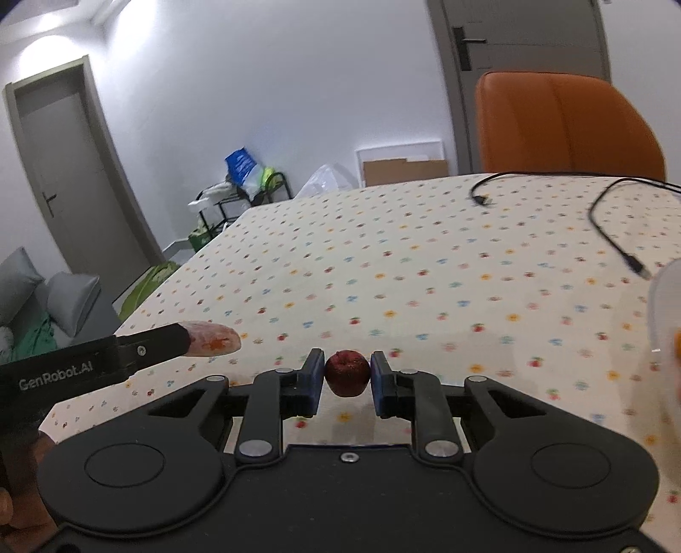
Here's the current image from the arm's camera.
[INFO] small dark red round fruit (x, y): [347, 369]
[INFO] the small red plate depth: No small red plate in this image
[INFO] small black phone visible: No
